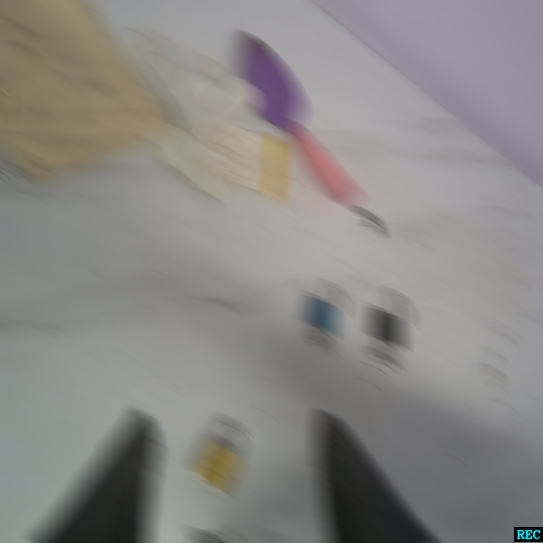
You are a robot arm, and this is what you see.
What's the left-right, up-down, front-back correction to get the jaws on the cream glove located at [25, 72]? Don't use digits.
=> left: one hundred seventy-seven millimetres; up: eighty-eight millimetres; forward: two hundred forty-seven millimetres
